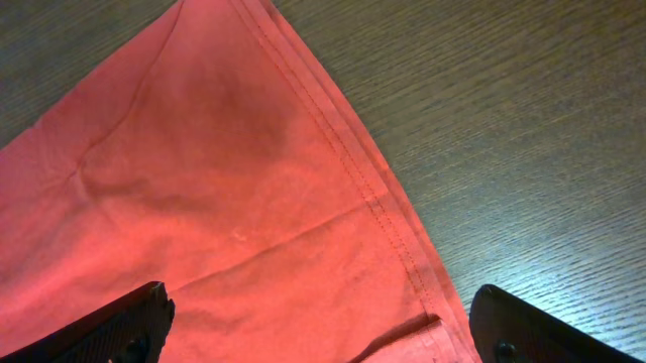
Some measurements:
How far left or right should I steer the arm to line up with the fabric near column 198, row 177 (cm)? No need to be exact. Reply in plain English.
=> For the fingers to line up with the fabric near column 198, row 177, the hand should shift 8 centimeters to the left.
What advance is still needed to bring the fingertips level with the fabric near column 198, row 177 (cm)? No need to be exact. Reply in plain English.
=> In the gripper's forward direction, the gap from the tips to the fabric near column 198, row 177 measures 11 centimeters.
